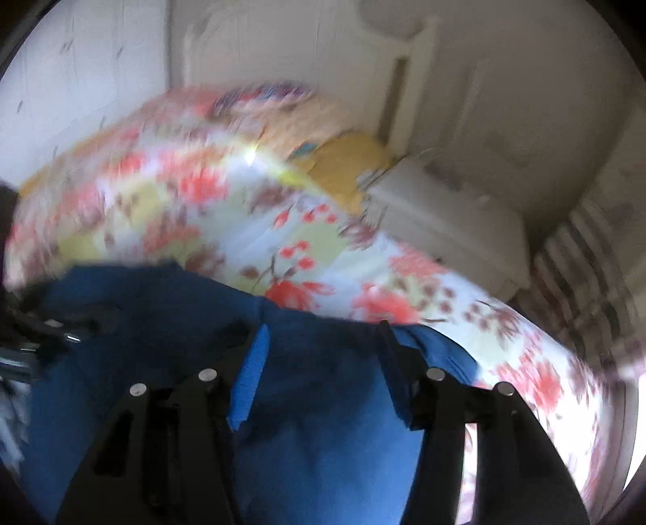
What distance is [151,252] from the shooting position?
23.7cm

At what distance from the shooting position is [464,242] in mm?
559

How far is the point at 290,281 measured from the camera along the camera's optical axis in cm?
23.9

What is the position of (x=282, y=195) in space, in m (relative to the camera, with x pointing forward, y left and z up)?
(0.322, 0.053, 0.095)

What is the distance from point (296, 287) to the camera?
236 mm

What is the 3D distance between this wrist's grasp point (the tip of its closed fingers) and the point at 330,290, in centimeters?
11.0

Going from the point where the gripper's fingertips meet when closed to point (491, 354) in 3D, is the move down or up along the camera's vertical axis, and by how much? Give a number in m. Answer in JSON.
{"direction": "down", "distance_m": 0.057}

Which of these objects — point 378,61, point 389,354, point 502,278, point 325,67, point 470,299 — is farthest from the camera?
point 325,67

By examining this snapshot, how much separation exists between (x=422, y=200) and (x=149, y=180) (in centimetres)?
64.2

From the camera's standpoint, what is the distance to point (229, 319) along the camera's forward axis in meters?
0.153

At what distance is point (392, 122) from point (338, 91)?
9.99 inches

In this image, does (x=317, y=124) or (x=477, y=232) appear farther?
(x=317, y=124)

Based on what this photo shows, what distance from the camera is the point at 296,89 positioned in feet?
2.426

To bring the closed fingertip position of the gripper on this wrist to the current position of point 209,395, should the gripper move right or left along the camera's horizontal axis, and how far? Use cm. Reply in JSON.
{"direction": "left", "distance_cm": 3.6}

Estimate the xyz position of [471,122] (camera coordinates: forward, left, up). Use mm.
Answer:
(638, -514, 493)

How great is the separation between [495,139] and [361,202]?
0.556m

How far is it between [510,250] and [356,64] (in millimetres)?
826

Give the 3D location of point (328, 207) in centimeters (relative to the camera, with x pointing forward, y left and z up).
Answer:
(31.8, -0.8, 7.6)

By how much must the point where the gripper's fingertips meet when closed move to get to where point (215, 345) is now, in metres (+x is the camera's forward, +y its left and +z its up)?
(0.010, 0.067, -0.013)

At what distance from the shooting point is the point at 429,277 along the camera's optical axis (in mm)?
263

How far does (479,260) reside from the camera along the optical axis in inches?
21.87

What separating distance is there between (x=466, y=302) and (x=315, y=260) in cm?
17.8

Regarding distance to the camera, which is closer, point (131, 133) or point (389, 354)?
point (389, 354)

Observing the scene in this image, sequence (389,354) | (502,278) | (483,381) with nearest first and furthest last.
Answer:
(389,354), (483,381), (502,278)

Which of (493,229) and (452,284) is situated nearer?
(452,284)

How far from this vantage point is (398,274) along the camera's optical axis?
26.1cm

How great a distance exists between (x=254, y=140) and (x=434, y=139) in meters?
0.625
